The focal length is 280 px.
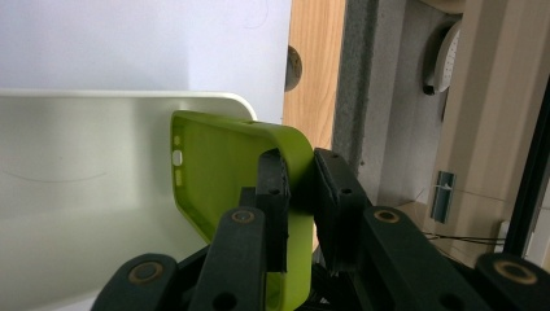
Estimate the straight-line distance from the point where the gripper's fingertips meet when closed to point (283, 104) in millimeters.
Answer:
210

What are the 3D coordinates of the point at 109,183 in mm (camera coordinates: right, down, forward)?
(-123, 21, 210)

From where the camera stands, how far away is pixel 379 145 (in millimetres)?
1478

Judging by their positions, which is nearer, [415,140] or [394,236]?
[394,236]

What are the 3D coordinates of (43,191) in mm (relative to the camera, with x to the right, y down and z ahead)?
(-155, 24, 187)

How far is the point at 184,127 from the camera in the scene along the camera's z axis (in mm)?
211

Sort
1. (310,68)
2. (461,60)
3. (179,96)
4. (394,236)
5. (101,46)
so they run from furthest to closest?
(461,60), (310,68), (101,46), (179,96), (394,236)

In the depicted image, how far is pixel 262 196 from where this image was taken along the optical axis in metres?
0.076

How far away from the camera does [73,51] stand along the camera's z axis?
0.182 meters

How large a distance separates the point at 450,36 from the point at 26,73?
1.816 m

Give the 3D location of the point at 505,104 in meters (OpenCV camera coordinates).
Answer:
(0.817, -0.180, 0.990)

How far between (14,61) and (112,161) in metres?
0.080

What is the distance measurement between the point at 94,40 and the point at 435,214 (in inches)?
51.91

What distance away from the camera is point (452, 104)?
1.130 metres

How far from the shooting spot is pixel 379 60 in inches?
52.73

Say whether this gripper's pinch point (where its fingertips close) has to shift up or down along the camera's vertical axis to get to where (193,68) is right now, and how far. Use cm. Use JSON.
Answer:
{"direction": "up", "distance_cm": 7.8}

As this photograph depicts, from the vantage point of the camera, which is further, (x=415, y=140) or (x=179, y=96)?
(x=415, y=140)

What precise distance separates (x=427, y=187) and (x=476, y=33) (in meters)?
1.114

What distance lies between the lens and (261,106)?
0.274 meters

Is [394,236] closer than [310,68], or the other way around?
[394,236]

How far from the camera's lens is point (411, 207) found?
1719mm

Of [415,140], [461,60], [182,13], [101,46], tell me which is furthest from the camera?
[415,140]

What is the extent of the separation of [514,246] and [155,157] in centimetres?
88.9

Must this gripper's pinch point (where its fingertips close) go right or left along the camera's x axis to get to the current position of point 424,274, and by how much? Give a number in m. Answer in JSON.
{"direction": "right", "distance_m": 0.019}

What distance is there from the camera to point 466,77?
3.560 feet

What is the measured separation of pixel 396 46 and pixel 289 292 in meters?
1.548

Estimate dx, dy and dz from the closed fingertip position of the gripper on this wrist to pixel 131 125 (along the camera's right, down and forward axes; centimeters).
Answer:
(-11.5, -2.9, 9.7)
